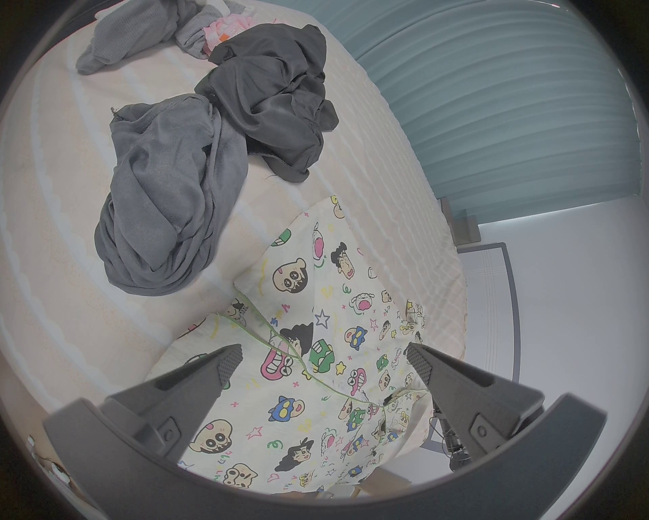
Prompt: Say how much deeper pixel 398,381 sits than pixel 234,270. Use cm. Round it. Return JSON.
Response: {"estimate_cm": 20}

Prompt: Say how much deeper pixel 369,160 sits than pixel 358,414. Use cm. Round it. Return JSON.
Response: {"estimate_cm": 16}

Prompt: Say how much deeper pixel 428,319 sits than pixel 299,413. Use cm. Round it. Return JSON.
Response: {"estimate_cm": 38}

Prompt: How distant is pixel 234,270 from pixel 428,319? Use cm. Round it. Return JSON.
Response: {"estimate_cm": 66}

